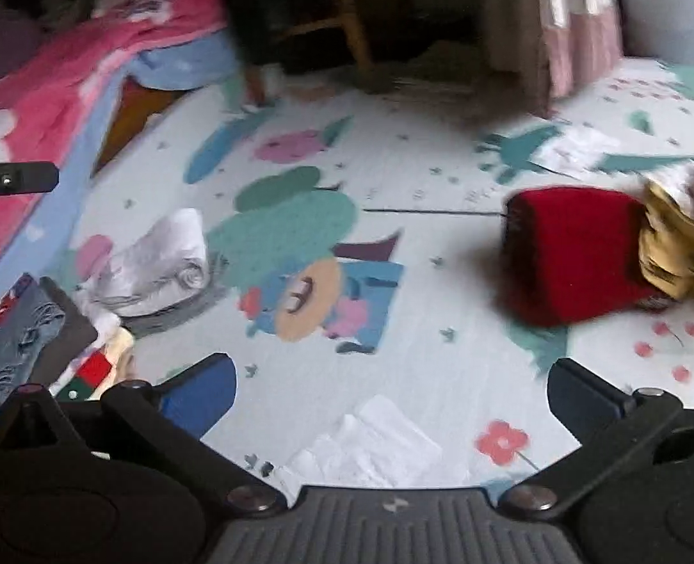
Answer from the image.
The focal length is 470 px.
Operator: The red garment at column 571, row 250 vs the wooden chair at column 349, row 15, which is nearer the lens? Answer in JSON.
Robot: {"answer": "red garment"}
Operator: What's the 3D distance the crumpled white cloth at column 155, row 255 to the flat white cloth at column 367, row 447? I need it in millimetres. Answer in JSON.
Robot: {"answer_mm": 480}
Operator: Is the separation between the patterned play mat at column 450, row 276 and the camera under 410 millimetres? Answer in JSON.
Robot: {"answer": false}
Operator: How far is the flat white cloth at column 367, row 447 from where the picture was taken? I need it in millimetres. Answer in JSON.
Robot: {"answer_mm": 586}
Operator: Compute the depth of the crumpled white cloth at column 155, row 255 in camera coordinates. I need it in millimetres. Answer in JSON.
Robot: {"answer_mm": 784}
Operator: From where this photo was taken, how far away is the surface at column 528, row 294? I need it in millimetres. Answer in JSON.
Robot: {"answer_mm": 616}
